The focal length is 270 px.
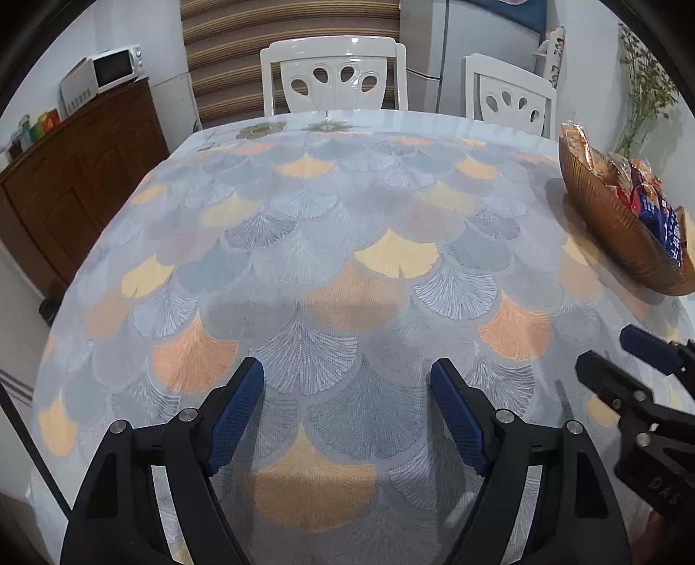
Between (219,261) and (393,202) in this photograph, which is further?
(393,202)

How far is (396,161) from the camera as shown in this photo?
0.254 meters

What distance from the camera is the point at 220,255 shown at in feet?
0.580

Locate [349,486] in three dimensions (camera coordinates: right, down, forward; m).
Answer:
(0.002, 0.085, 0.093)

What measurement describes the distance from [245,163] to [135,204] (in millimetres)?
147

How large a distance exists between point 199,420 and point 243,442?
0.046m

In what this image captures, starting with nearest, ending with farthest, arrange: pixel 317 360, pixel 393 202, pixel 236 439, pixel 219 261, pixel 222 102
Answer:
1. pixel 236 439
2. pixel 317 360
3. pixel 219 261
4. pixel 393 202
5. pixel 222 102

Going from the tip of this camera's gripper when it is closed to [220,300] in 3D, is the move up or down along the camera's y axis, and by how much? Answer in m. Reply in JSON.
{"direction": "up", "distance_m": 0.029}

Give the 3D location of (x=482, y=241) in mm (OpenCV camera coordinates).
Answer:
(106, -38, 184)

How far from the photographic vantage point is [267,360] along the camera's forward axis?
13.1cm

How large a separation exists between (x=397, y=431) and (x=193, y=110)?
1.970 meters

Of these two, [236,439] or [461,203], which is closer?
[236,439]

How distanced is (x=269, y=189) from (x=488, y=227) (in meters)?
0.196

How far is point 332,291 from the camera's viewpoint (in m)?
0.157

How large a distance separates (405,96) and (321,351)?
691mm

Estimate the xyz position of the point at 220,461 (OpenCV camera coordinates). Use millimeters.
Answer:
(-39, 53, 64)

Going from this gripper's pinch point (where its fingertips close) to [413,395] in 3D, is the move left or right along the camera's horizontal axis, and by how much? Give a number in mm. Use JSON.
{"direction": "right", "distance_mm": 34}

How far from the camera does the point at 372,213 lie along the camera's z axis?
202mm

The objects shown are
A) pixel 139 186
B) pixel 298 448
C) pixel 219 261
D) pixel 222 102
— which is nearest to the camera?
pixel 298 448

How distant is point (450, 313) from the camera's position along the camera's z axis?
0.148m

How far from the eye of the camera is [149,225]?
0.206 metres

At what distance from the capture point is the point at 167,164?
0.300m

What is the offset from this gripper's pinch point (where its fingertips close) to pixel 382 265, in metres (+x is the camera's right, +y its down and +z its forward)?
(0.025, -0.051, 0.039)

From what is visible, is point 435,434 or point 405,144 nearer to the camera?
point 435,434

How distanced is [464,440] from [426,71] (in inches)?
47.94

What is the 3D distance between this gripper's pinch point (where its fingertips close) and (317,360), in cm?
1.4

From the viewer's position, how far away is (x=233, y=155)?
27.7 cm
